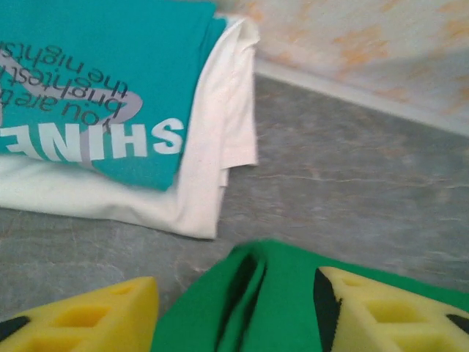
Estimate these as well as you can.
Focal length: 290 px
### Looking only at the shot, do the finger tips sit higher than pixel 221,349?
Yes.

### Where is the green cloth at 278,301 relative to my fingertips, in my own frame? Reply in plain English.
For the tool tip to get to the green cloth at 278,301, move it 36 mm right, 119 mm down and 96 mm forward.

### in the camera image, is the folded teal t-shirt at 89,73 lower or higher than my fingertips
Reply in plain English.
In the camera image, the folded teal t-shirt at 89,73 appears higher than the fingertips.

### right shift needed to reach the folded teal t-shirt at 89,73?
no

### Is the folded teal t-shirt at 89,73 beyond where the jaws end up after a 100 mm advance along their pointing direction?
yes

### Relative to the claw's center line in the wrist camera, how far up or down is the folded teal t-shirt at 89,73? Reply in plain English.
In end-effector coordinates, the vertical delta from the gripper's pointing axis to the folded teal t-shirt at 89,73 is 44 mm up.

